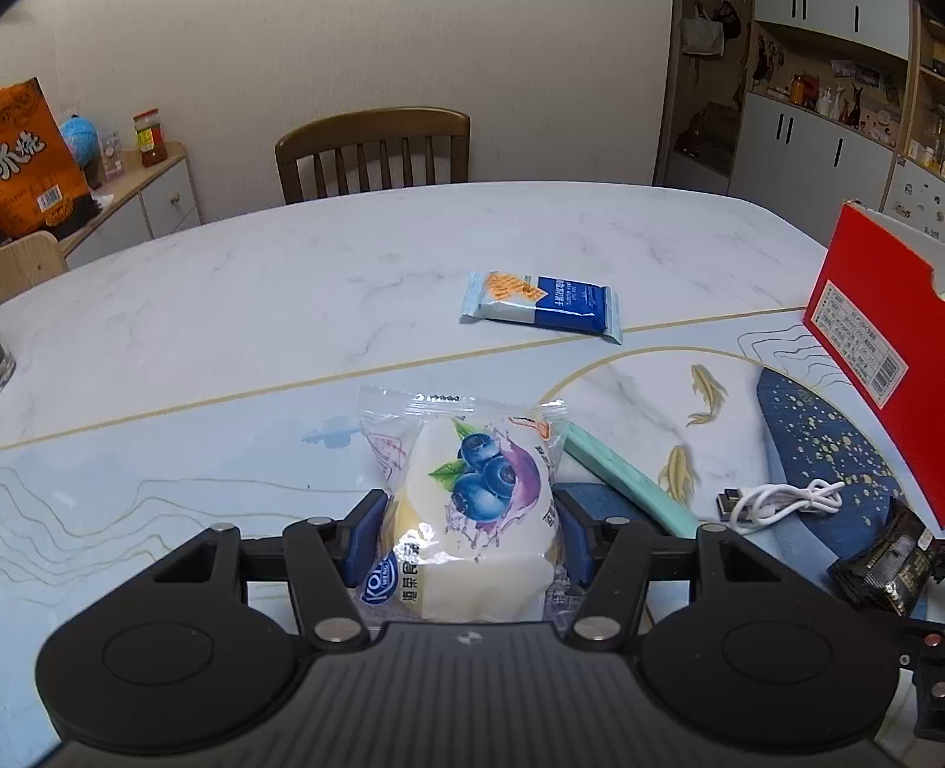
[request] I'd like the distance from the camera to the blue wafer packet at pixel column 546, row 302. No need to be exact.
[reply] 25 centimeters.
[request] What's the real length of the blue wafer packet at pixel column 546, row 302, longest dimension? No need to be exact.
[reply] 10 centimeters.
